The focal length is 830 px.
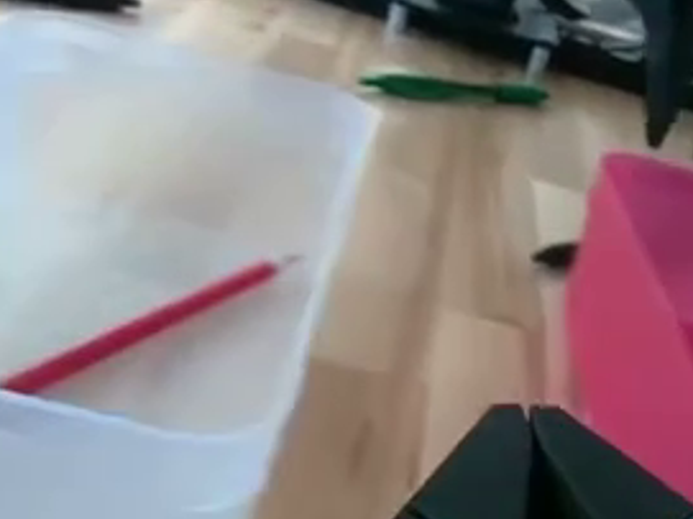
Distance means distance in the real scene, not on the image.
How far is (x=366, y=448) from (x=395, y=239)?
0.432 ft

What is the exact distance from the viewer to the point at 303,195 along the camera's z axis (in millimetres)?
336

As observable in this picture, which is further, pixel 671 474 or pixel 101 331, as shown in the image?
pixel 101 331

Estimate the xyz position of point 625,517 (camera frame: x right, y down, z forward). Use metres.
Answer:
(0.024, 0.023, 0.069)

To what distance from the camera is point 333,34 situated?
582mm

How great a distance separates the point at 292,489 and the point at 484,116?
341mm

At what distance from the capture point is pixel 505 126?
1.684 feet

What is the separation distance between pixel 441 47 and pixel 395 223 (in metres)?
0.278

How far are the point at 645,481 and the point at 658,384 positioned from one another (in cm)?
16.7

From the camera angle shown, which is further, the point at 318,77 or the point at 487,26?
the point at 487,26

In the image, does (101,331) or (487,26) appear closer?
(101,331)

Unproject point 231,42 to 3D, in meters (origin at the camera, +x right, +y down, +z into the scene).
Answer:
(-0.068, -0.132, 0.527)

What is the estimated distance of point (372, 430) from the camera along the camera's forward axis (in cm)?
26.4

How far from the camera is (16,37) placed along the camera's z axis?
0.308 m

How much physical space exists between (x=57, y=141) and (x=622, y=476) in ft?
0.989

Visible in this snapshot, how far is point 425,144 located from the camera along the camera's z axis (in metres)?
0.464

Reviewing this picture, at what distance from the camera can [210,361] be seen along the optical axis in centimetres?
27.7

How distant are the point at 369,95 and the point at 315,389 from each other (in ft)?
0.881

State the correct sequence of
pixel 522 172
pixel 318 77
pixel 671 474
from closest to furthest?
pixel 671 474
pixel 522 172
pixel 318 77

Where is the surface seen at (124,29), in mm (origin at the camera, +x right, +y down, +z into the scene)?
(-124, -130, 501)

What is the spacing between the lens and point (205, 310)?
29.9cm

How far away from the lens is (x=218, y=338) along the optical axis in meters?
0.288

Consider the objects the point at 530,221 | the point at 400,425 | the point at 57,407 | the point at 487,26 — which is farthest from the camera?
the point at 487,26
